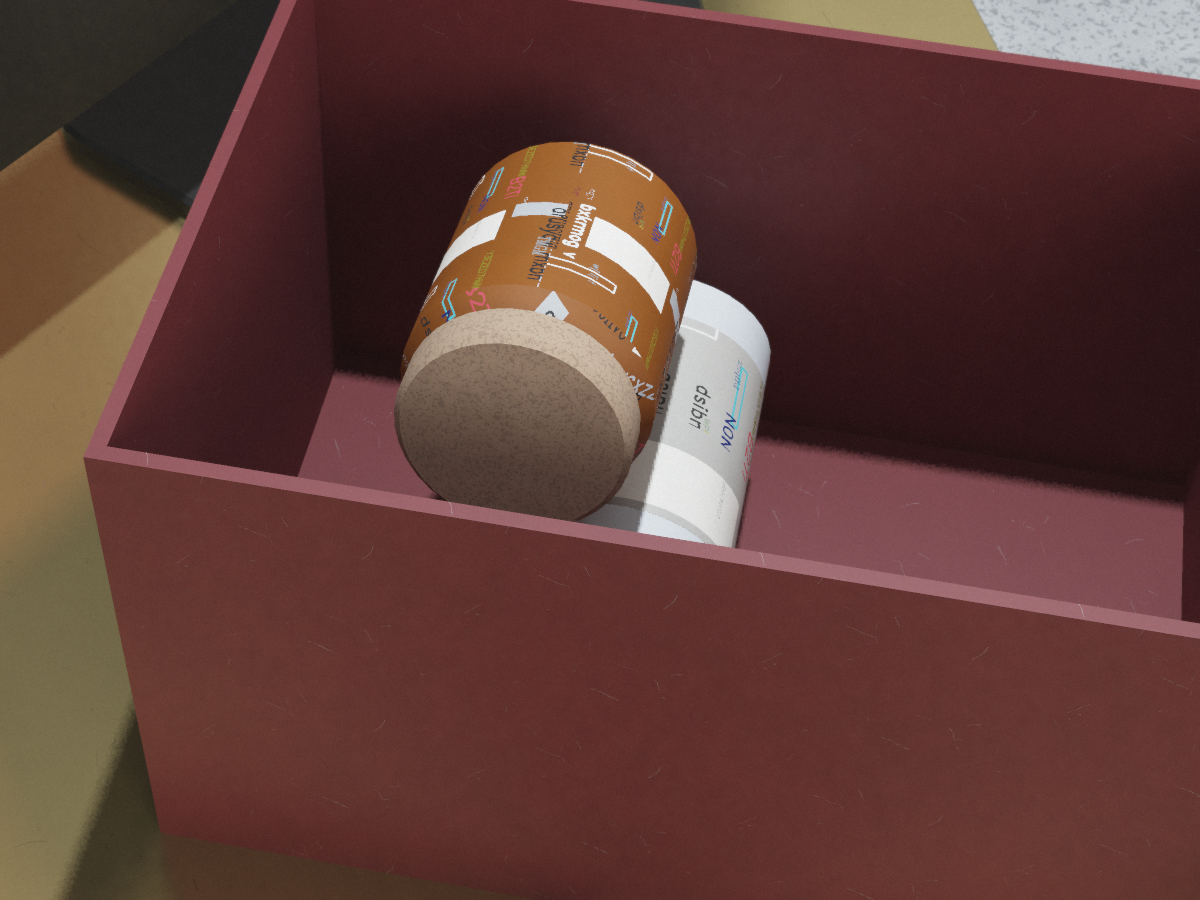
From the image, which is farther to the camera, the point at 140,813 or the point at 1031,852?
the point at 140,813

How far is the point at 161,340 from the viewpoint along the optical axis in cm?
59.3

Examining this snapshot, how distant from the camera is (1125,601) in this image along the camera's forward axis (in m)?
0.752

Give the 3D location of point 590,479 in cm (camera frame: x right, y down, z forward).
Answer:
(-0.3, 0.8, 61.6)

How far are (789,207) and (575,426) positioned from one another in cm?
15.0

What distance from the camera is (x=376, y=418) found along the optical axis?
2.599 feet

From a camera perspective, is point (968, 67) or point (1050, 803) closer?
point (1050, 803)

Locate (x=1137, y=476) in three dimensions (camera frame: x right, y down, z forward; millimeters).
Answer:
(181, 9, 785)

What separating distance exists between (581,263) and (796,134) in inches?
4.45

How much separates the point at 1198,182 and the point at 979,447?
13.7cm

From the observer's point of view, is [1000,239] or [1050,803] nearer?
[1050,803]

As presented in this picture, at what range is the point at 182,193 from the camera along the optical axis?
2.792ft

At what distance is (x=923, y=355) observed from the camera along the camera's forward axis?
2.495ft

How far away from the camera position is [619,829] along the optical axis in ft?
2.101

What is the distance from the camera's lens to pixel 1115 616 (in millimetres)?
538

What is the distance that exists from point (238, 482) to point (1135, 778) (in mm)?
232

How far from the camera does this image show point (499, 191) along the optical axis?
2.142 feet
